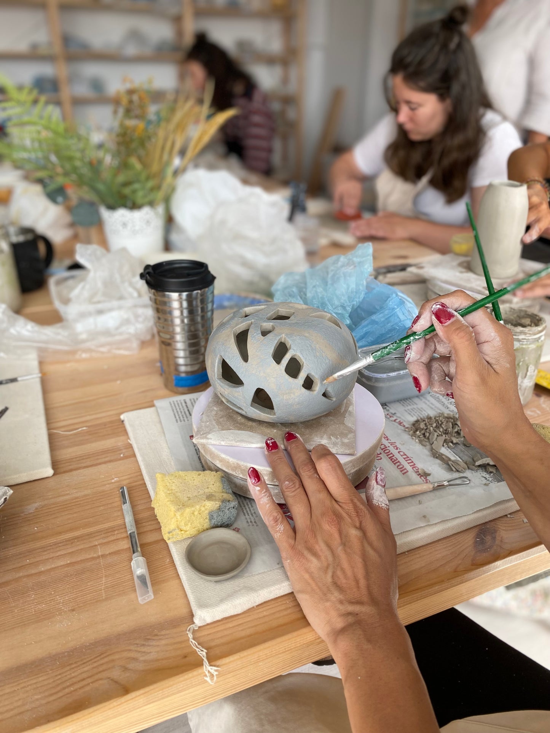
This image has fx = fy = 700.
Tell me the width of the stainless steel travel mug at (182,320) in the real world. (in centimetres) 7.3 cm or so.
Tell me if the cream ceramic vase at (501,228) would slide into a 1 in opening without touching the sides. No.
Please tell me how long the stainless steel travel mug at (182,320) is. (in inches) I'd guess 6.6 in.
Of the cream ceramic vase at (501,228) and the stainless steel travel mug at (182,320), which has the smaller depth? Looks like the stainless steel travel mug.
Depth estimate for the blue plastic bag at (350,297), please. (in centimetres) 91.2 cm from the camera.
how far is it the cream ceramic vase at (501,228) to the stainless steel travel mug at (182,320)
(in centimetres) It comes to 52.9 cm.
